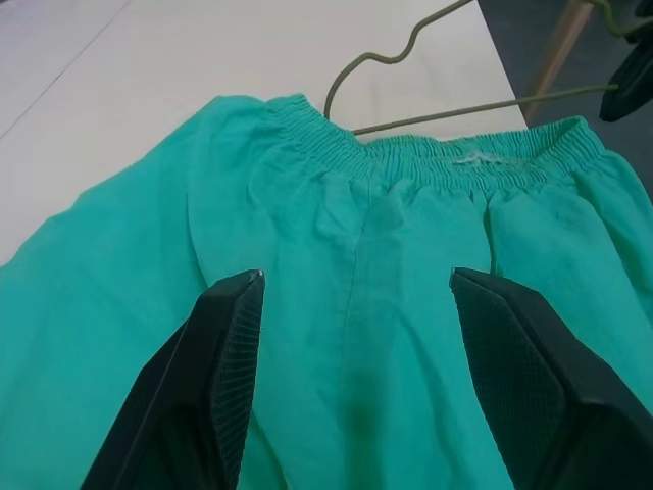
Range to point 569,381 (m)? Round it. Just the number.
0.06

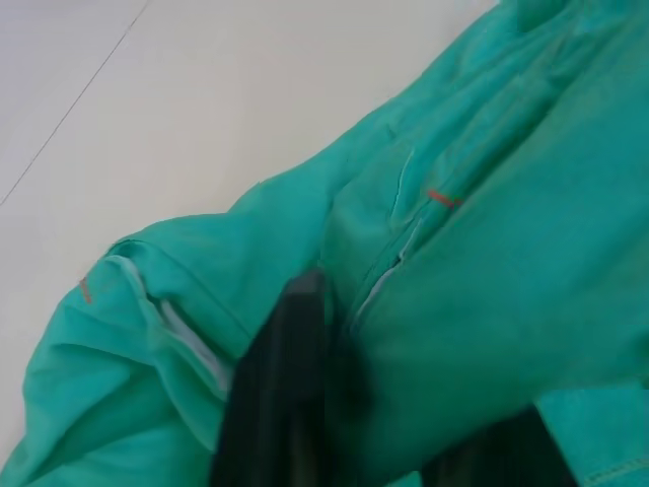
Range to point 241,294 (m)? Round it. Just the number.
0.10

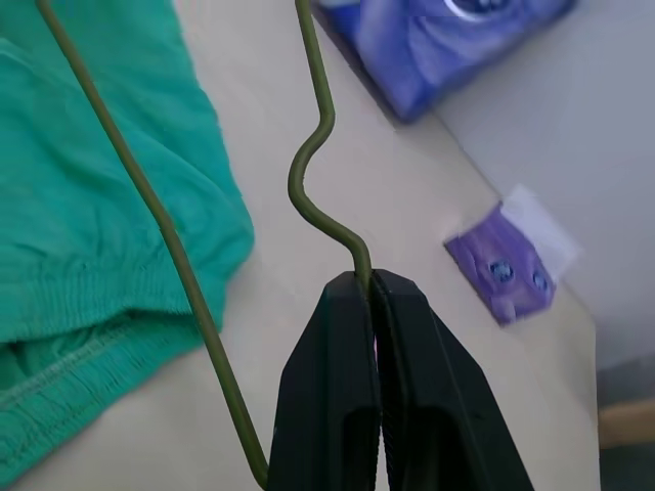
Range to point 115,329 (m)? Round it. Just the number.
0.19

